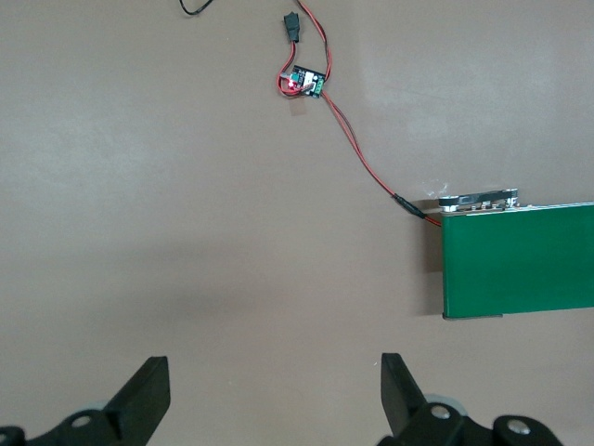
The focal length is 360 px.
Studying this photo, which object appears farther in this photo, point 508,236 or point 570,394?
point 570,394

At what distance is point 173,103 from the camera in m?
0.543

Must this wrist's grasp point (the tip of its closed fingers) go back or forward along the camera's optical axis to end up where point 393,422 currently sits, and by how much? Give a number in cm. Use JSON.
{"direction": "back", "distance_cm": 3.4}

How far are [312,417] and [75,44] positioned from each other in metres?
0.705

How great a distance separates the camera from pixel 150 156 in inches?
21.89

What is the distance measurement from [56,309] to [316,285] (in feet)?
1.434

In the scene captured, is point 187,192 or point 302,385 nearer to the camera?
point 187,192

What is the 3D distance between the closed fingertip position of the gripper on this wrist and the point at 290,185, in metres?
0.414

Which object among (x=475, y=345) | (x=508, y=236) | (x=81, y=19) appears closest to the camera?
(x=508, y=236)

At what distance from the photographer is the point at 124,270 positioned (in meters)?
0.585

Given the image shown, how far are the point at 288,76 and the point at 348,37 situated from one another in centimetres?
10.5

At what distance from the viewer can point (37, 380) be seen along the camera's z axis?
61.8cm

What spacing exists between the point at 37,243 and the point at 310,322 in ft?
1.520

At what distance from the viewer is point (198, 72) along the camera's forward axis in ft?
1.758

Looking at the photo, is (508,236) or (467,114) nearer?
(508,236)

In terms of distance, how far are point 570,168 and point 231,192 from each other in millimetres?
522

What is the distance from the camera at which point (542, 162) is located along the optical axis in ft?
1.785

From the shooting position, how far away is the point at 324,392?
24.04 inches

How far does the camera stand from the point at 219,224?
57.0cm

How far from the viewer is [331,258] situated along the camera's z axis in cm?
57.5

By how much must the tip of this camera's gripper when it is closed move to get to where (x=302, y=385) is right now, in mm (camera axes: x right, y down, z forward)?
(14, 206, 445)

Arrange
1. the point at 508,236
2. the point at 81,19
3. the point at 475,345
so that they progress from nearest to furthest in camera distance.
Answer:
the point at 508,236 < the point at 81,19 < the point at 475,345

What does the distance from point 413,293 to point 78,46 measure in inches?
25.14

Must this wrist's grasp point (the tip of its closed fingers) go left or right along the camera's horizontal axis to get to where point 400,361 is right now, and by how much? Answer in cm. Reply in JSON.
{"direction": "right", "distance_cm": 5.0}

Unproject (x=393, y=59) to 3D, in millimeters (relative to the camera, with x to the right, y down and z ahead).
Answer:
(139, -247, 527)

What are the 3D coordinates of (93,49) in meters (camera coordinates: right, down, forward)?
(-0.309, -0.265, 0.533)

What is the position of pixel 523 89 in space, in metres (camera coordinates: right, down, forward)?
(0.333, -0.204, 0.529)
